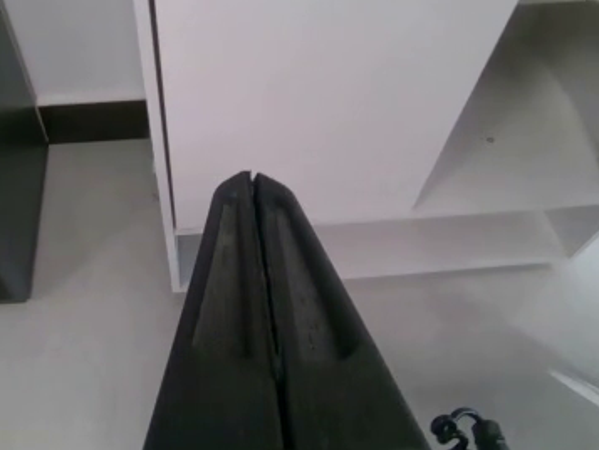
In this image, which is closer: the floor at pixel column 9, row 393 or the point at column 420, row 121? The point at column 420, row 121
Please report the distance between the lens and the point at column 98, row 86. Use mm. Around 685 mm
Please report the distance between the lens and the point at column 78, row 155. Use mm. Around 723 mm
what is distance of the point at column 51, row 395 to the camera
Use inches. Around 21.8 in
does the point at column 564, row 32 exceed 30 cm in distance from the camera Yes
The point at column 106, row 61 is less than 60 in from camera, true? Yes
